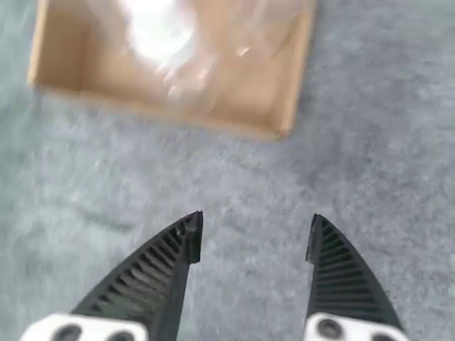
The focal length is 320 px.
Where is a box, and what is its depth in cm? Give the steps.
Pixel: (288, 106)
Edge pixels: (34, 34), (304, 71)
Span in the image = √((304 - 34)² + (71 - 34)²) = 273 px
True span ≈ 17.1 cm
Distance = focal length · true span / span in the image = 320 · 17.1 / 273 = 20.0 cm
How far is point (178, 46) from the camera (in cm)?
24.2
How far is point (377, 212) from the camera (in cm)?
23.8
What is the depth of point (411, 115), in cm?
23.7
